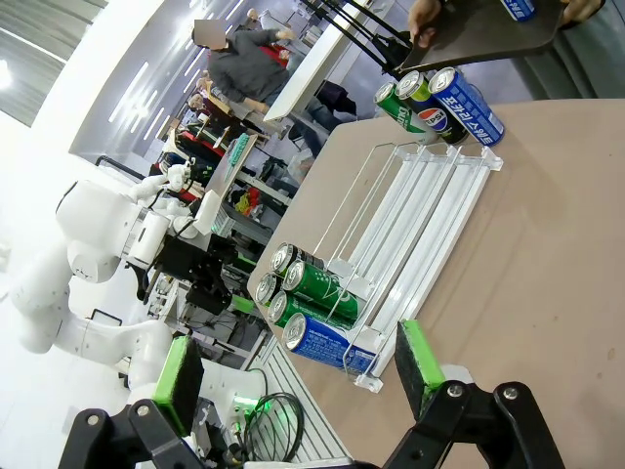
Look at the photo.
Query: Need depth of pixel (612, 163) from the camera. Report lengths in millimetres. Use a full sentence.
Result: From the viewpoint of this photo, pixel (612, 163) is 299 millimetres away.
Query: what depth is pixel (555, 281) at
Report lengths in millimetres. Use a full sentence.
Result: Seen from the camera, pixel (555, 281) lies at a depth of 320 millimetres.
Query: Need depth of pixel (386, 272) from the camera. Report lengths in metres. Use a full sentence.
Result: The distance between the lens and pixel (386, 272) is 0.57 metres.
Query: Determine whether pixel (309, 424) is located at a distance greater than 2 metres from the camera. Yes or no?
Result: No
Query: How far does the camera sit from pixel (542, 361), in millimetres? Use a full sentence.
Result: The estimated depth of pixel (542, 361) from the camera is 294 millimetres.
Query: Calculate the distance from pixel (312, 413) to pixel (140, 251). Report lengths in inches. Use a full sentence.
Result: The vector from pixel (312, 413) to pixel (140, 251) has a length of 22 inches.
